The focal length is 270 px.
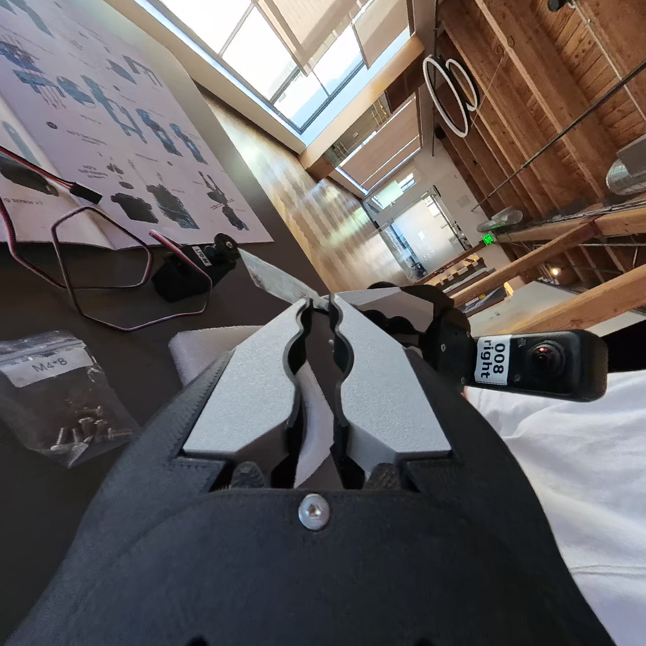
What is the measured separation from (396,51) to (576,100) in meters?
3.011

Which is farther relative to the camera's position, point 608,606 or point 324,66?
point 324,66

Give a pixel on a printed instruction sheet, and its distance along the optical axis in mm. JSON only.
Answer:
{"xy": [105, 122], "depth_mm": 223}

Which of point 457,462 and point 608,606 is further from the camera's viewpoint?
point 608,606

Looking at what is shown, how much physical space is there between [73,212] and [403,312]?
19.2 centimetres

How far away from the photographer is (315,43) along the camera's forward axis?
3.934 meters

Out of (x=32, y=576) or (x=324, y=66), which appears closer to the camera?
(x=32, y=576)

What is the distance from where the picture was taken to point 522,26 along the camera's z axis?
3217mm

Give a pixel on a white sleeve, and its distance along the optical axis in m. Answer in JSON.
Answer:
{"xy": [559, 489], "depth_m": 0.246}

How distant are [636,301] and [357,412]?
99.64 inches

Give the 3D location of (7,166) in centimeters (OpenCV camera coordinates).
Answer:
(-16.1, -8.0, 13.9)

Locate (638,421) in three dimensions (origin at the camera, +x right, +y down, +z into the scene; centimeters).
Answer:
(28.4, 8.9, 24.4)

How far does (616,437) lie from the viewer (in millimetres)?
245

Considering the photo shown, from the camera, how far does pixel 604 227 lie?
3226 mm

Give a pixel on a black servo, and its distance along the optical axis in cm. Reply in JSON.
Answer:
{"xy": [188, 276], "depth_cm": 17.1}

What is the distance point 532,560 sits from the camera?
47mm

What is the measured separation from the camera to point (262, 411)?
2.90 inches

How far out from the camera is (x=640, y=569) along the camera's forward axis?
6.96 inches

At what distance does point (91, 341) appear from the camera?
0.137 metres

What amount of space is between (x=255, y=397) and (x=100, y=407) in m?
0.096
